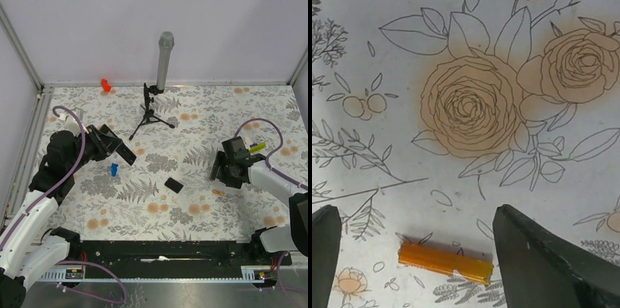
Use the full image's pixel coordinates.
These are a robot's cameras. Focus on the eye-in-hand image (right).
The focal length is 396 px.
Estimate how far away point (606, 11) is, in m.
0.128
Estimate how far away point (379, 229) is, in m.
0.190
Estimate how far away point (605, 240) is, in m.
0.165
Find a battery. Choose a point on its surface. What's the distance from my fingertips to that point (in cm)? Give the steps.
Where the fingertips would meet: pixel (416, 214), depth ≈ 14.9 cm
Battery: pixel (445, 261), depth ≈ 18.5 cm
Forward = object depth - fingertip depth = 18.5 - 14.9 = 3.6 cm
Right of the fingertips ≈ 1.3 cm
Down from the fingertips ≈ 2.7 cm
Total distance = √(forward² + right² + down²) = √(3.6² + 1.3² + 2.7²) = 4.7 cm
